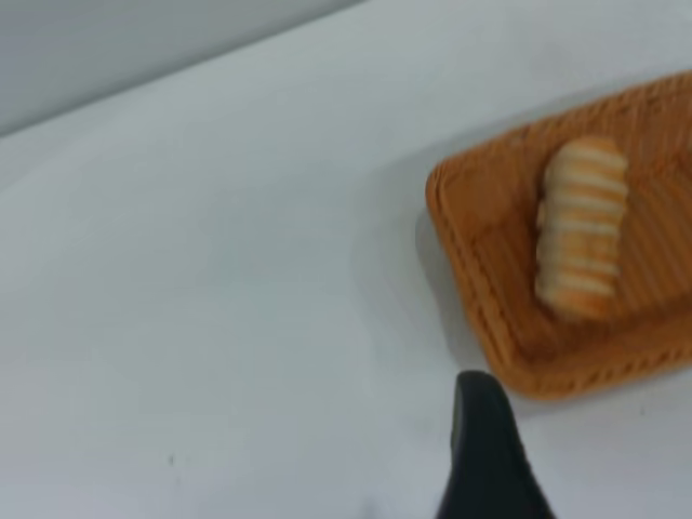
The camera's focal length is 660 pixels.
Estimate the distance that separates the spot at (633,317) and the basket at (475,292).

15.0 centimeters

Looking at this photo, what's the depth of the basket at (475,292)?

47.3 centimeters

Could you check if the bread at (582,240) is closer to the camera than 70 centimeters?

yes

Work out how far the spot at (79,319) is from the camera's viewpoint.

58.3 centimeters

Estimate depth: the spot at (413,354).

54.9 centimeters

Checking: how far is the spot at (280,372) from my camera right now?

55.2 centimeters

